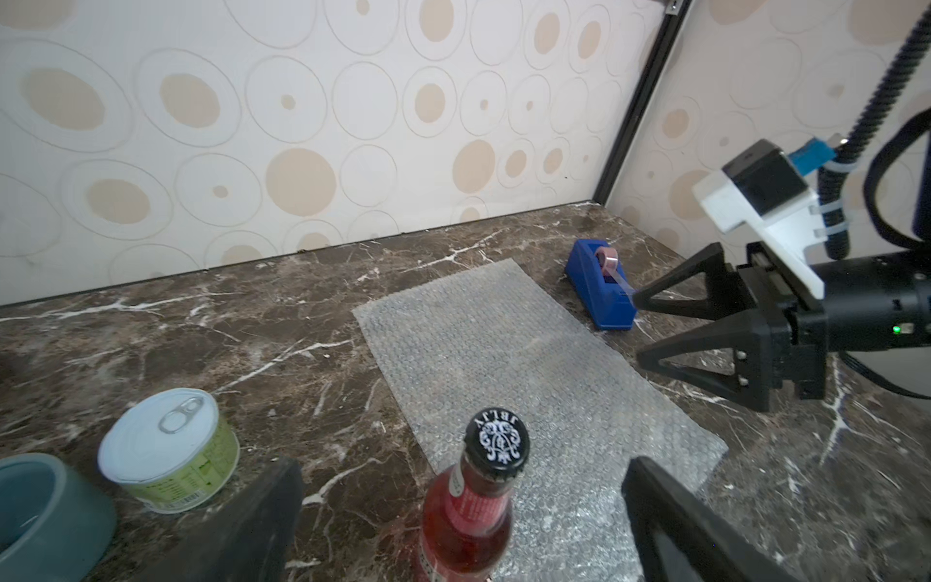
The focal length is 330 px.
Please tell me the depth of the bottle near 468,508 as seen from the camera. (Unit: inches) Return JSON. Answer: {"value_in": 6.0}
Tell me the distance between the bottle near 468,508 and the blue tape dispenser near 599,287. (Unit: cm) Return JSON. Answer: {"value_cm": 42.9}
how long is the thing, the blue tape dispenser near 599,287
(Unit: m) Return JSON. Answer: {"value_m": 0.156}
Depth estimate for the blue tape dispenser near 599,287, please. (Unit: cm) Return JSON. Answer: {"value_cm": 51.2}
